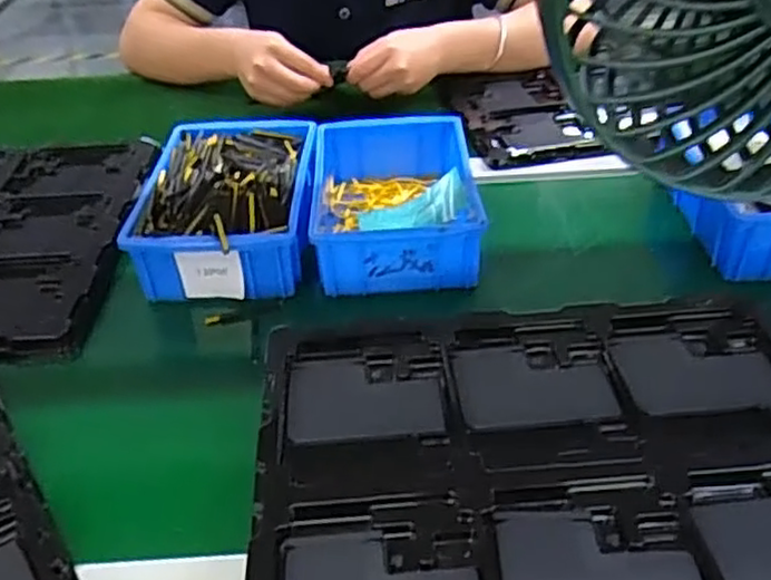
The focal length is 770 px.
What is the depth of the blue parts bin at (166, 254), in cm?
66.7
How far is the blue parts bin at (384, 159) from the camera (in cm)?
66.2
